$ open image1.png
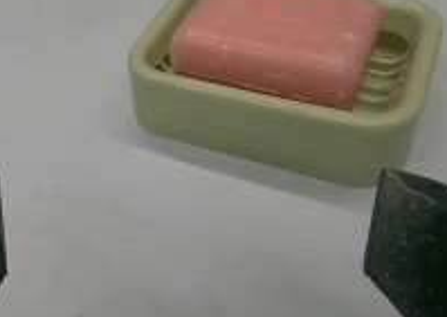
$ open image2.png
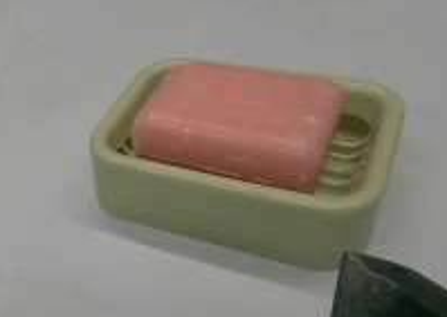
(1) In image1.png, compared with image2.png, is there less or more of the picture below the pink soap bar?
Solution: More.
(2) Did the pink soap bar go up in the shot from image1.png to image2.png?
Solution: No.
